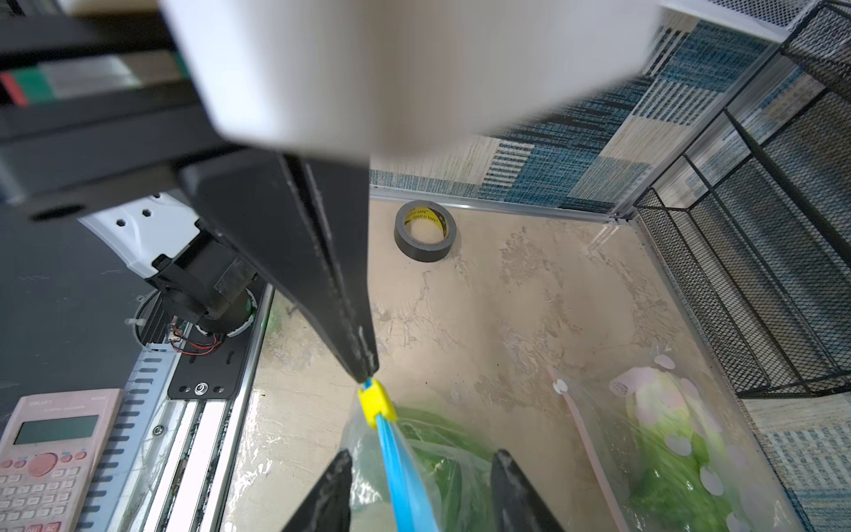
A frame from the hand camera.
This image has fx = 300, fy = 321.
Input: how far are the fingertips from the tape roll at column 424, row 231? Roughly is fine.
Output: The fingertips are 41 centimeters from the tape roll at column 424, row 231.
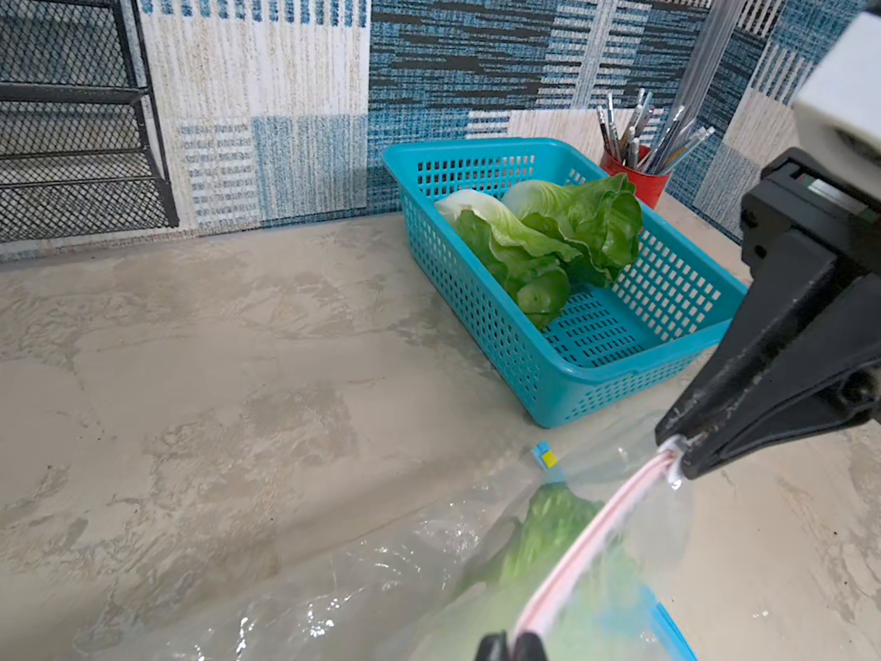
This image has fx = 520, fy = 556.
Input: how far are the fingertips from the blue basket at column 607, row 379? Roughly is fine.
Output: The fingertips are 29 centimeters from the blue basket at column 607, row 379.
